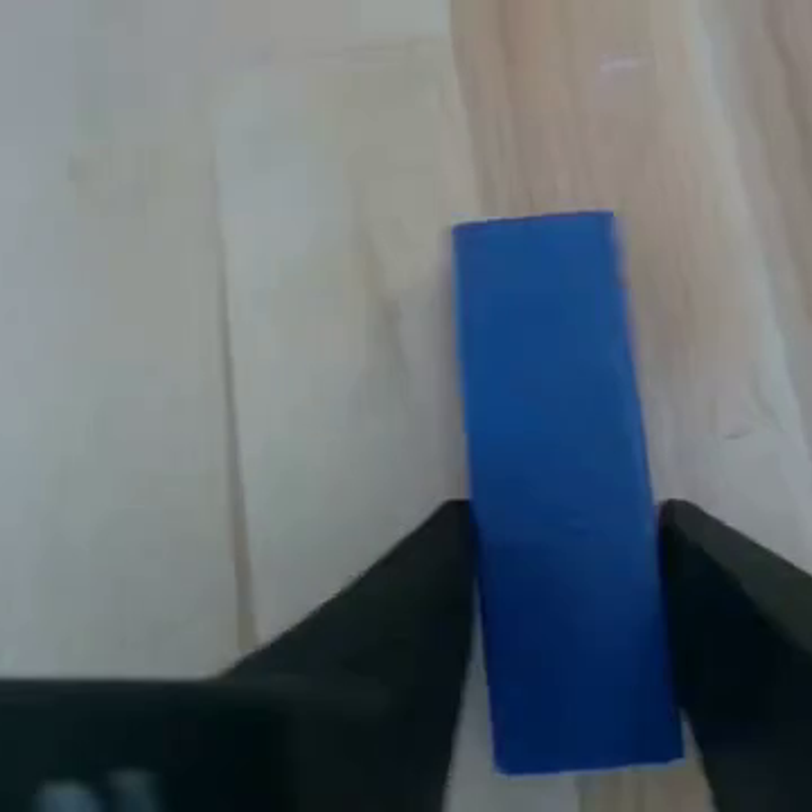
> How long would the dark blue oblong block be if I held it up to a ruler?
1: 4 centimetres
2: 5 centimetres
3: 10 centimetres
4: 7 centimetres
4: 7 centimetres
> How far is the dark blue oblong block from where the picture was taken?
1: 9 centimetres
2: 5 centimetres
3: 15 centimetres
4: 3 centimetres
1: 9 centimetres
> width of the dark blue oblong block? A rough figure will do.
2 centimetres
